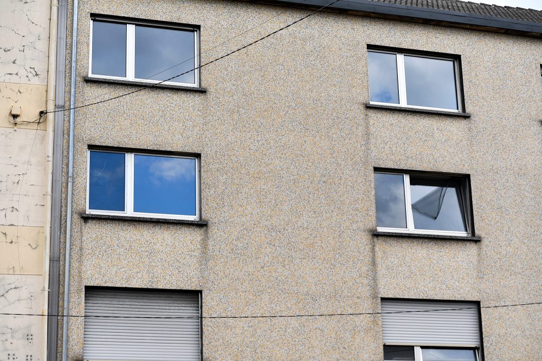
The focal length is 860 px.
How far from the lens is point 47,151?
45.1 ft

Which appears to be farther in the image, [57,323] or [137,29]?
[137,29]

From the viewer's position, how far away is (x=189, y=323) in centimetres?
1387

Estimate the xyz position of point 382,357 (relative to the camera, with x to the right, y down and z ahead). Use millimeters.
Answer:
(1864, 2951, 14352)

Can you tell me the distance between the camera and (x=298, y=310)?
46.4 feet

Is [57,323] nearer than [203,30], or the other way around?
[57,323]

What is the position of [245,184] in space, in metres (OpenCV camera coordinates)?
(-0.43, 0.07, 14.66)

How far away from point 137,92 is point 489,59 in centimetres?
701

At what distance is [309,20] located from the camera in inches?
636

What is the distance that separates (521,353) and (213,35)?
7.79m

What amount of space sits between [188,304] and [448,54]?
23.7 ft

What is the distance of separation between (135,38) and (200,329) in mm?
5299

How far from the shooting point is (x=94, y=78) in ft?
47.9

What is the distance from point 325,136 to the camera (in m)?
15.4

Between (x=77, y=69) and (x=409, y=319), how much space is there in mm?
7101

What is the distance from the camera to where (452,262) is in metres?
15.2

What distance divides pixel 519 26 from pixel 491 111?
2046 millimetres

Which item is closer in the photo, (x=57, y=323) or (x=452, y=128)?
(x=57, y=323)

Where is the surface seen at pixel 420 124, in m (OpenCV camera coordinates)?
(2.80, -1.04, 16.08)

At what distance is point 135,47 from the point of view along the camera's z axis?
1530cm

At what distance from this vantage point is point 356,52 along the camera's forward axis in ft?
53.2
